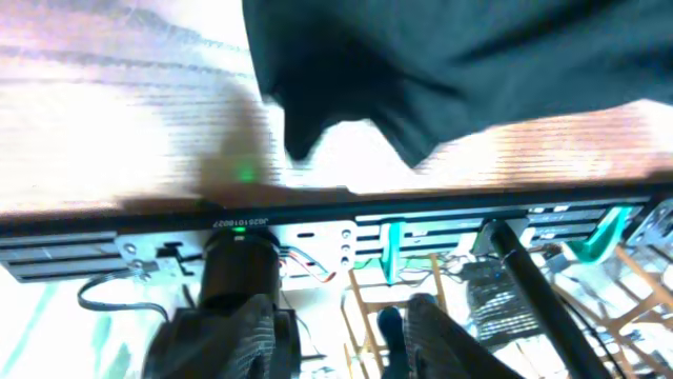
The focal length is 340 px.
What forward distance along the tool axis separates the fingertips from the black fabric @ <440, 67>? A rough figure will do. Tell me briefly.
18 centimeters more.

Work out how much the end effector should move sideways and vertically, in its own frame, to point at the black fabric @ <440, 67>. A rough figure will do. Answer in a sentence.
Move the gripper 7 centimeters right and 4 centimeters up.

